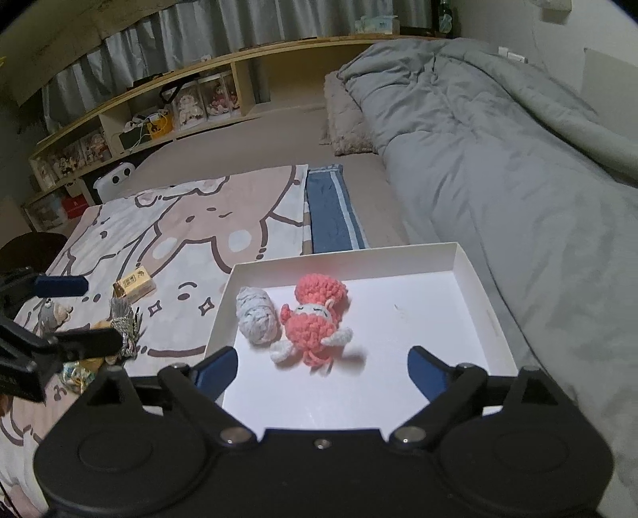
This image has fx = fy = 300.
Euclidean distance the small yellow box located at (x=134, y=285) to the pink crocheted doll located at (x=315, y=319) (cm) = 34.4
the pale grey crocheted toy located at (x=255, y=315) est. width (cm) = 5.1
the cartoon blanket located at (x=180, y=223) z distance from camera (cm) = 59.1
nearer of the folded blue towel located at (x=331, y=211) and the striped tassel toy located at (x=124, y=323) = striped tassel toy
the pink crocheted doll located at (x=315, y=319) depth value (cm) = 31.6
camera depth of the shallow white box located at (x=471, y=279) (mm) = 344
